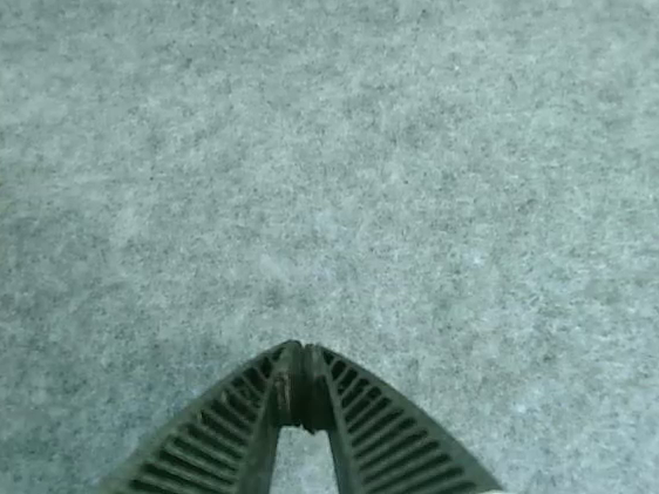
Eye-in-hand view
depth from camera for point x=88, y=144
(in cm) Maybe 20.6 cm.
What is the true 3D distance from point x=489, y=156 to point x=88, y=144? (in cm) Somewhere around 15.3 cm.
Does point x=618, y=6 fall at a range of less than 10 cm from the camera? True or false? false
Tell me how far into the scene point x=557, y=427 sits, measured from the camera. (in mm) 159 mm from the camera.
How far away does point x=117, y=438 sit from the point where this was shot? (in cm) Close to 16.5 cm.
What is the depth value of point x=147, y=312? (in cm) 17.9 cm, roughly.
